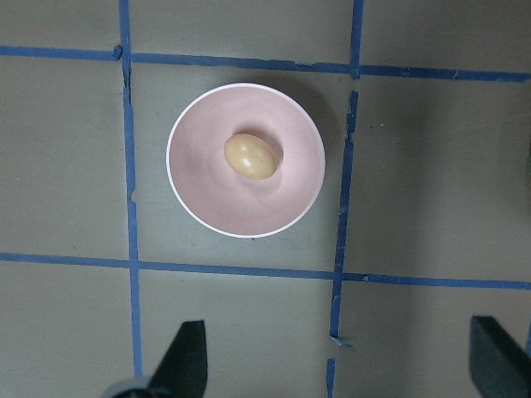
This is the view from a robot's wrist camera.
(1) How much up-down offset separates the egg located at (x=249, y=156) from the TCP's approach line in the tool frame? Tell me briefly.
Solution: Jog 4.6 cm up.
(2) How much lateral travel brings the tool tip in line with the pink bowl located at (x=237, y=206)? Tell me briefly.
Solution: Best guess: 8.2 cm left.
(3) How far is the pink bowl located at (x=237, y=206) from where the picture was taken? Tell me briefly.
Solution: The pink bowl located at (x=237, y=206) sits about 45.8 cm away.
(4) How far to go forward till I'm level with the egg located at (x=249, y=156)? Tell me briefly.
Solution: About 28.0 cm along the axis.
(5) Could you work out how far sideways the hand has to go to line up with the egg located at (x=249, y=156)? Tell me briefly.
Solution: 6.6 cm left, roughly.
